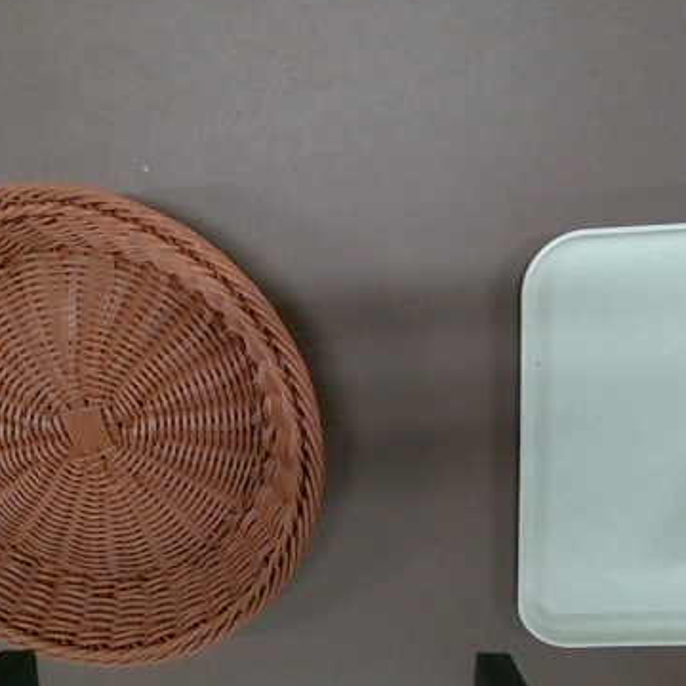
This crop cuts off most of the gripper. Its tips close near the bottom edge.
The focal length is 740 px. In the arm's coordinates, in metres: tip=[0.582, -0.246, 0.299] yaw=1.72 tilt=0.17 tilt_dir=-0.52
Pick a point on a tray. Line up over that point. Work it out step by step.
Tray: pixel (662, 330)
Going straight down, the gripper lands at: (344, 368)
Offset right in the picture ≈ 0.181 m
Offset up in the picture ≈ 0.025 m
Picture right, in the arm's axes = (cos(yaw), sin(yaw)) = (cos(1.72), sin(1.72)) = (-0.149, 0.989)
Picture up, in the arm's axes = (-sin(yaw), cos(yaw)) = (-0.989, -0.149)
Move = offset right × picture right + offset up × picture up = 0.181 × (-0.149, 0.989) + 0.025 × (-0.989, -0.149) = (-0.052, 0.175) m
New position = tip + move = (0.582, -0.246) + (-0.052, 0.175) = (0.530, -0.071) m
Length of the move = √((-0.052)² + 0.175²) = 0.183 m
Lined up before moving (within 0.02 m)? 0.183 ≥ 0.02, so no
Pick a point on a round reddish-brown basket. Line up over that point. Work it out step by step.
Round reddish-brown basket: pixel (73, 404)
Going straight down, the gripper lands at: (344, 368)
Offset right in the picture ≈ -0.167 m
Offset up in the picture ≈ -0.023 m
Picture right, in the arm's axes = (cos(yaw), sin(yaw)) = (cos(1.72), sin(1.72)) = (-0.149, 0.989)
Picture up, in the arm's axes = (-sin(yaw), cos(yaw)) = (-0.989, -0.149)
Move = offset right × picture right + offset up × picture up = -0.167 × (-0.149, 0.989) + (-0.023) × (-0.989, -0.149) = (0.048, -0.162) m
New position = tip + move = (0.582, -0.246) + (0.048, -0.162) = (0.630, -0.408) m
Length of the move = √(0.048² + (-0.162)²) = 0.169 m
Lined up before moving (within 0.02 m)? 0.169 ≥ 0.02, so no
